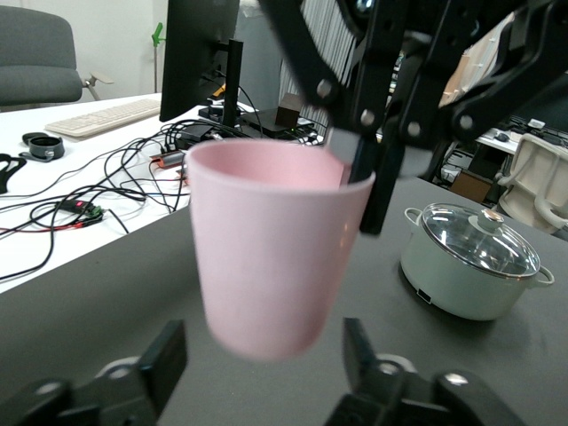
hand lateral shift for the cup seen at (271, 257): 4 millimeters right
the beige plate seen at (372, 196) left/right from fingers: no beige plate in this image
